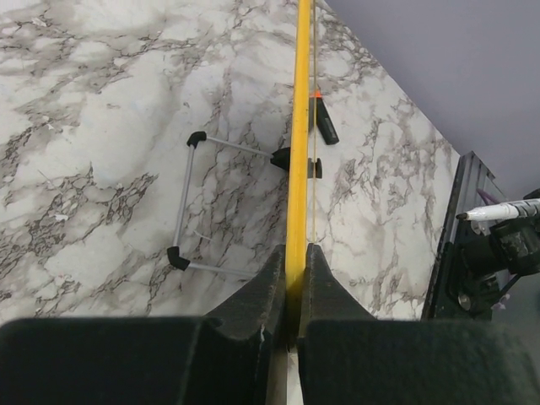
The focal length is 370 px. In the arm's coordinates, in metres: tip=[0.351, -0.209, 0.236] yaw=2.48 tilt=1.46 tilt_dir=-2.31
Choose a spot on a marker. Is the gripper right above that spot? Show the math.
Marker: pixel (522, 208)
Going straight down, the gripper lands at: (156, 346)
Gap right in the picture ≈ 0.132 m
Gap up in the picture ≈ 0.049 m
Picture right, in the arm's axes = (cos(yaw), sin(yaw)) = (cos(2.48), sin(2.48)) = (-0.789, 0.614)
Picture up, in the arm's axes = (-sin(yaw), cos(yaw)) = (-0.614, -0.789)
Move = gap right × picture right + gap up × picture up = 0.132 × (-0.789, 0.614) + 0.049 × (-0.614, -0.789) = (-0.134, 0.042) m
New position = tip + move = (0.351, -0.209) + (-0.134, 0.042) = (0.217, -0.167) m
Distance to move = √((-0.134)² + 0.042²) = 0.140 m
Lined up (within 0.02 m)? 0.140 ≥ 0.02, so no
